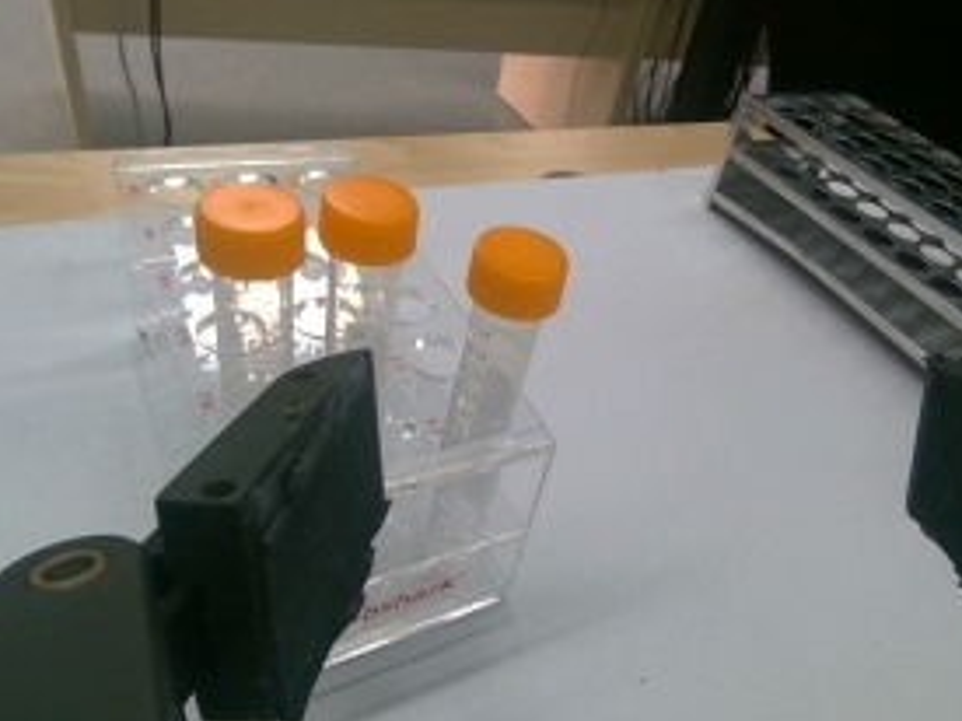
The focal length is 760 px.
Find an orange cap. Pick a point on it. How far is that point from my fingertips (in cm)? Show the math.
Where the fingertips would meet: at (638, 431), depth ≈ 11.2 cm
Orange cap: at (246, 215), depth ≈ 14.8 cm
Ahead = object depth − fingertip depth = 14.8 − 11.2 = 3.6 cm
Right of the fingertips ≈ -7.3 cm
Down from the fingertips ≈ -4.0 cm
Straight-line distance = √(ahead² + right² + down²) = √(3.6² + (-7.3)² + (-4.0)²) = 9.1 cm
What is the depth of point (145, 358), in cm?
27.6
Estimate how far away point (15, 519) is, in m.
0.218
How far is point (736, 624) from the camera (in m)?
0.249
